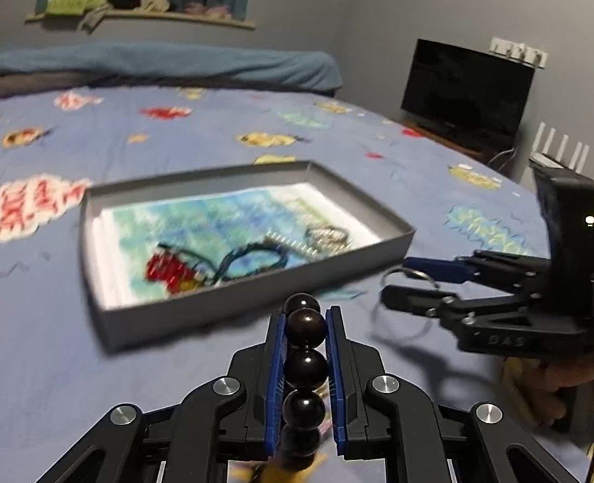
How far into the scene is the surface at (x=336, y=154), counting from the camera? 62.4 centimeters
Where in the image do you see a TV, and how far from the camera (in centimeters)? (x=467, y=103), 141.9 centimeters
